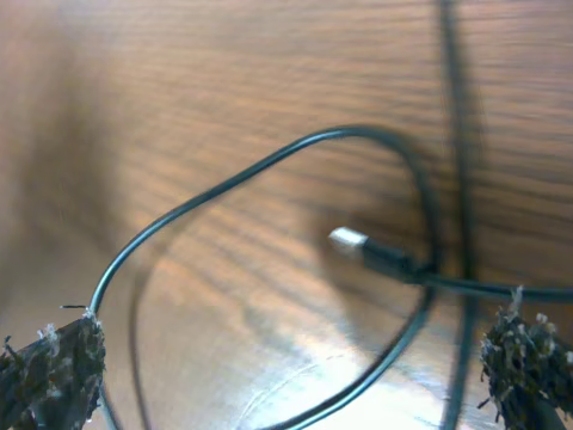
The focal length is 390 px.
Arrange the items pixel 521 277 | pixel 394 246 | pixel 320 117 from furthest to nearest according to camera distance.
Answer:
pixel 320 117 > pixel 394 246 > pixel 521 277

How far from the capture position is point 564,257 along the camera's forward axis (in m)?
0.127

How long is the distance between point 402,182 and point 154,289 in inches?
5.28

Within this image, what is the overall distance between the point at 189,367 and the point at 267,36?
0.560ft

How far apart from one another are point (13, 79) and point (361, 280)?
1.072 feet

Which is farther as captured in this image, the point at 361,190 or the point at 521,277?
the point at 361,190

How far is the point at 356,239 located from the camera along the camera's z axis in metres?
0.159

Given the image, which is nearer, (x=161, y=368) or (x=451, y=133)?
(x=451, y=133)

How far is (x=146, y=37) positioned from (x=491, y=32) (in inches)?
7.88

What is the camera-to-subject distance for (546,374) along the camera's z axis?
7.4 centimetres

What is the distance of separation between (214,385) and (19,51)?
317mm

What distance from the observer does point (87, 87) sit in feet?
0.863

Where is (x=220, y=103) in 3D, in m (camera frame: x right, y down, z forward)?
(-0.036, -0.060, 0.207)

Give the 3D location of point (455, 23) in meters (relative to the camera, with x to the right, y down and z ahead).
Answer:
(0.070, -0.080, 0.160)

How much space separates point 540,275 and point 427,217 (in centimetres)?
4.1

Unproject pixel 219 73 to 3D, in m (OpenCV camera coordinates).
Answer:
(-0.037, -0.078, 0.212)

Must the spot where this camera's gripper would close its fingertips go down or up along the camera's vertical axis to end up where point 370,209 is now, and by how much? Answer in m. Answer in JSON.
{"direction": "up", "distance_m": 0.037}

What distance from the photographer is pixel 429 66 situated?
0.161m

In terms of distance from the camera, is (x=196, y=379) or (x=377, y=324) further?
(x=196, y=379)

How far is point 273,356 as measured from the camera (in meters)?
0.165

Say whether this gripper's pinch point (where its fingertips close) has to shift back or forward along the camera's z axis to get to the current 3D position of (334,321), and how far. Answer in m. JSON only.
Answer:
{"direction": "forward", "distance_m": 0.061}

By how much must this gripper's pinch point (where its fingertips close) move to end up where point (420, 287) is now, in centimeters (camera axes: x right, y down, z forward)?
(5.1, -0.7, 5.0)

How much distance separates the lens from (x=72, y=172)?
0.824ft

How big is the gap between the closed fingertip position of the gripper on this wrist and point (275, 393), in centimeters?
7.8

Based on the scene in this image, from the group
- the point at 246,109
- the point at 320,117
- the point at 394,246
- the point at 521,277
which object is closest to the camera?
the point at 521,277

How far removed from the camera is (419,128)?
6.19 inches

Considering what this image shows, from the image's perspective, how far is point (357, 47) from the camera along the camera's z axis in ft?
0.583
